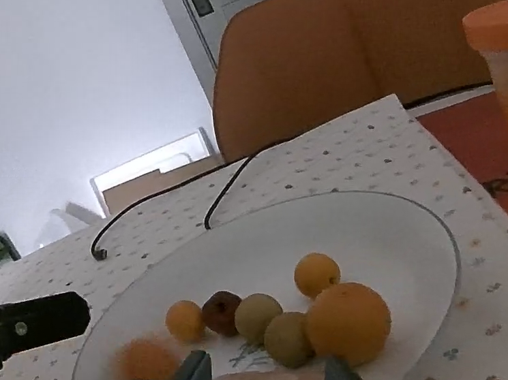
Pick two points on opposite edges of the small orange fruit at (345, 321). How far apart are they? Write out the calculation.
Physical span ≈ 3.7 cm
Endpoints: (309, 309), (388, 336)
Span in pixels = √((388 - 309)² + (336 - 309)²) = 83 px
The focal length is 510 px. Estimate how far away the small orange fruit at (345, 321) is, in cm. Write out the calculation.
Depth = focal length · physical span / span in pixels = 510 · 3.7 / 83 = 22.7 cm
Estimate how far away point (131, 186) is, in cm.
173.8
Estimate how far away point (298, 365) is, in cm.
23.6
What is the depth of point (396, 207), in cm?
27.1
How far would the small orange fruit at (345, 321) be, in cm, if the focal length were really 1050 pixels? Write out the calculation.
Depth = focal length · physical span / span in pixels = 1050 · 3.7 / 83 = 46.8 cm
